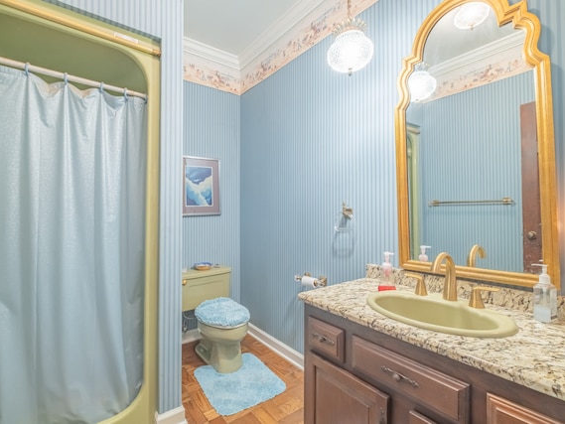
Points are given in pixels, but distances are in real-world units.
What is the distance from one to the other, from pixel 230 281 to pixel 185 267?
1.58 ft

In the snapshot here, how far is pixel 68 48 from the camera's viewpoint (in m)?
1.32

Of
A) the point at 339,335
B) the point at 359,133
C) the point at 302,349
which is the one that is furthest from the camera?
the point at 302,349

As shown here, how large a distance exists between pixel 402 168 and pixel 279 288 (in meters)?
1.40

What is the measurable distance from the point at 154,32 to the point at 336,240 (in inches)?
64.6

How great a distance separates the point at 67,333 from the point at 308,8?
2.56 meters

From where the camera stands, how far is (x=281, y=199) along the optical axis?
230 centimetres

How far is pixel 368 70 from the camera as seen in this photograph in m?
1.66

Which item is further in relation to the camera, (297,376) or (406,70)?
(297,376)

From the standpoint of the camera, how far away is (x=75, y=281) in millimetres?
1249

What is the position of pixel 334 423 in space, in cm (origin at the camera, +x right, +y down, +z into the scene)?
(21, 87, 111)

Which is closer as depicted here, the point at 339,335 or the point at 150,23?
the point at 339,335

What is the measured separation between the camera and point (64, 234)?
1.22 metres

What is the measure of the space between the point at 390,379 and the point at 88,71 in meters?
2.16

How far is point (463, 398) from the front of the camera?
758mm

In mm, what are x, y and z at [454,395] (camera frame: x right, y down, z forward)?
(478, 514, 768)

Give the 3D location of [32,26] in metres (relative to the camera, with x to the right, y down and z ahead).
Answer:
(-1.16, -0.86, 1.17)

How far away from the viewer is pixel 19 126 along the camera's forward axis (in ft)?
3.70

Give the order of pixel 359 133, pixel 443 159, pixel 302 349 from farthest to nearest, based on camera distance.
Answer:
1. pixel 302 349
2. pixel 359 133
3. pixel 443 159

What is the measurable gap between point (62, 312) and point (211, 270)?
123cm

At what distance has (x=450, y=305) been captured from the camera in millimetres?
1149

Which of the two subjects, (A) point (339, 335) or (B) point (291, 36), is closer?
(A) point (339, 335)

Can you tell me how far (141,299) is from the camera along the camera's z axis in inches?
56.3
